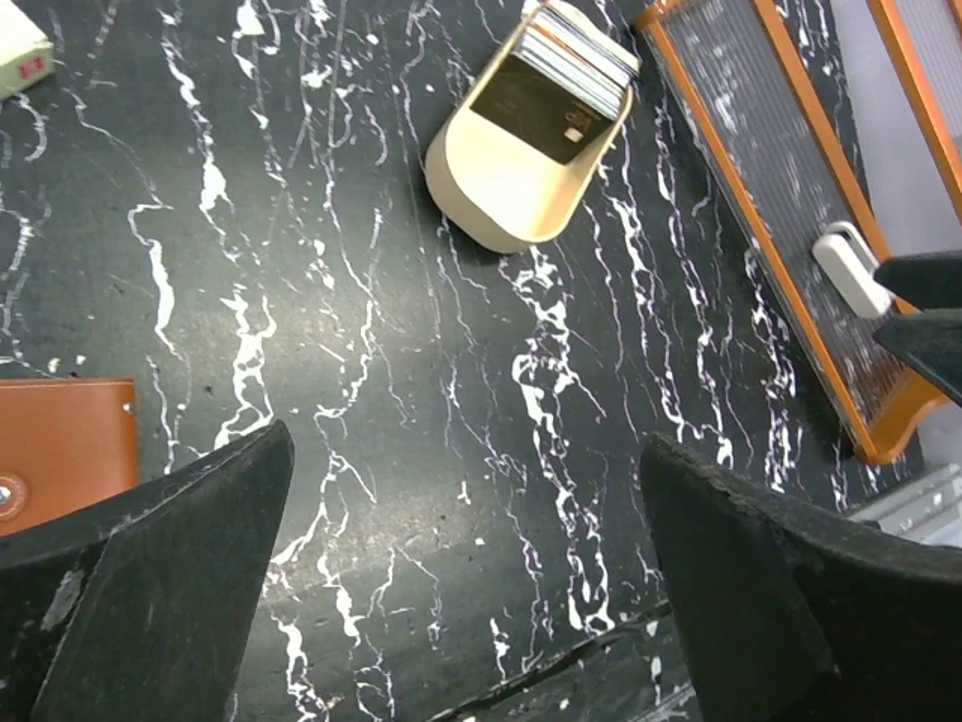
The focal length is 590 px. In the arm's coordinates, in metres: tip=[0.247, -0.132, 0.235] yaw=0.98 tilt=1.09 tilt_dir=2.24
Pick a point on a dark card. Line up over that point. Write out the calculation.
Dark card: pixel (522, 101)
Where the gripper would land: (276, 441)
Gap right in the picture ≈ 0.146 m
Gap up in the picture ≈ 0.236 m
Picture right, in the arm's axes = (cos(yaw), sin(yaw)) = (cos(0.98), sin(0.98)) = (0.557, 0.830)
Picture up, in the arm's axes = (-sin(yaw), cos(yaw)) = (-0.830, 0.557)
Move = gap right · picture right + gap up · picture up = 0.146 · (0.557, 0.830) + 0.236 · (-0.830, 0.557) = (-0.115, 0.253) m
Target = tip + move = (0.247, -0.132) + (-0.115, 0.253) = (0.132, 0.121) m
Length of the move = √((-0.115)² + 0.253²) = 0.278 m
Lined up already (within 0.02 m)? 0.278 ≥ 0.02, so no
